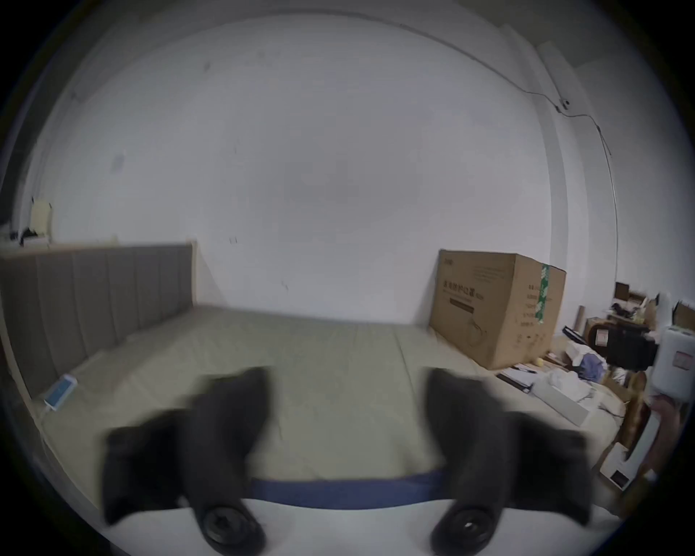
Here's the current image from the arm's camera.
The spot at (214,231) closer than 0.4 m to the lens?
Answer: No
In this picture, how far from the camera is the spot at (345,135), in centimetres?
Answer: Approximately 104.3 cm.
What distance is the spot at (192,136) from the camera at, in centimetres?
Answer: 88.4 cm from the camera.
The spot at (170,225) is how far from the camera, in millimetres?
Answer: It's 966 mm away.
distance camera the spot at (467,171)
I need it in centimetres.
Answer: That's 117.6 cm.
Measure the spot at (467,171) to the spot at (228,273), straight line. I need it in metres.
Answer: My estimate is 1.722 m.
